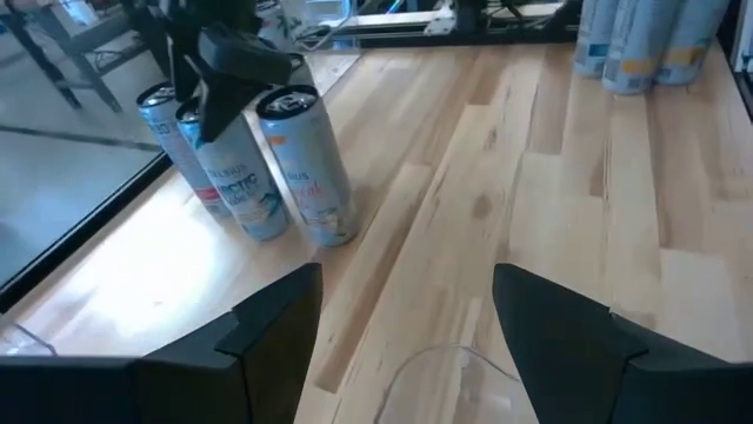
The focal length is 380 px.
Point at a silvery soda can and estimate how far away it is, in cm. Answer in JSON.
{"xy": [294, 118], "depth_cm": 30.3}
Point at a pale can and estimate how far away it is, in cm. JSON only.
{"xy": [694, 35], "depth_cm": 44.2}
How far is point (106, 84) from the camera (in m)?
3.19
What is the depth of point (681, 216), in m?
0.35
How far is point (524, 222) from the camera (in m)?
0.38
